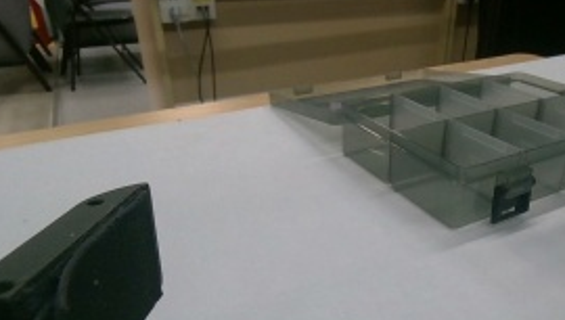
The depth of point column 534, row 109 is 33.6 cm.
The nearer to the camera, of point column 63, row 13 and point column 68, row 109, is point column 68, row 109.
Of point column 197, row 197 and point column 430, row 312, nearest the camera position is point column 430, row 312.
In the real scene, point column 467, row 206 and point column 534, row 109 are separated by 13.9 cm, point to point.
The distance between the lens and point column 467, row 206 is 25.1 cm.
